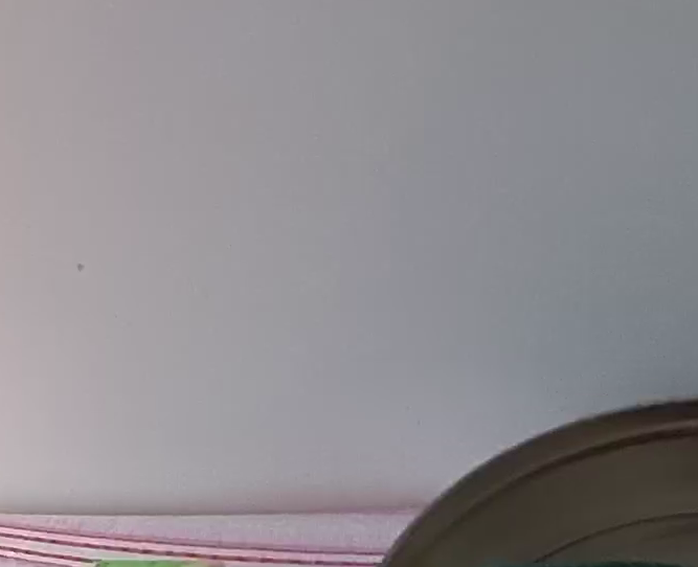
- Judging from the image, how far is the point at x=338, y=388 from the point at x=412, y=446?
1: 45 mm
2: 28 mm
3: 18 mm
4: 12 mm
- 1
- How far away does the point at x=198, y=391 sit from the point where this was shot?
1: 305 mm
2: 145 mm
3: 638 mm
- 1
- the point at x=438, y=81 vs the point at x=338, y=388, which is further away
1: the point at x=438, y=81
2: the point at x=338, y=388
- 2
